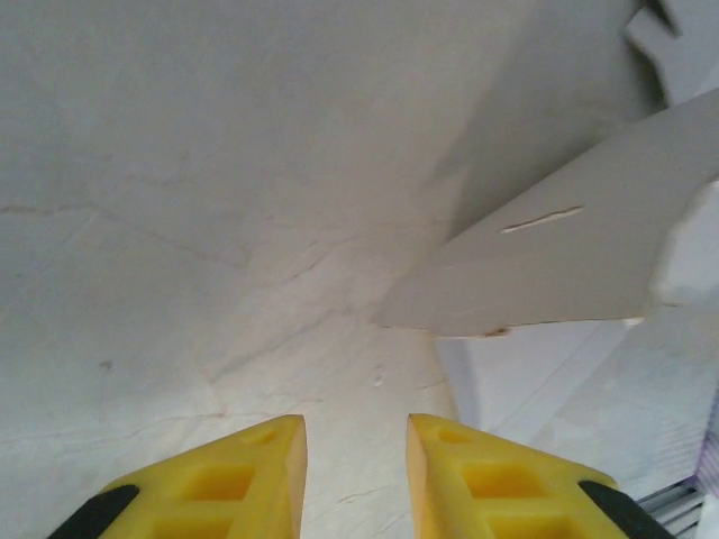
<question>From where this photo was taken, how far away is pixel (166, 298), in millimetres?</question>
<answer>175 millimetres or so.</answer>
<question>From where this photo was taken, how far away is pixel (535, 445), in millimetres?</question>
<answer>352 millimetres or so.</answer>
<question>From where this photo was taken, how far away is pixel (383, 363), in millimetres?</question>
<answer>245 millimetres or so.</answer>
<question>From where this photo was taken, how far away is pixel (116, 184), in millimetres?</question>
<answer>158 millimetres or so.</answer>
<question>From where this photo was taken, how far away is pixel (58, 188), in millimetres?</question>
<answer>149 millimetres or so.</answer>
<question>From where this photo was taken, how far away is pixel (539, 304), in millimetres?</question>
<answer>132 millimetres or so.</answer>
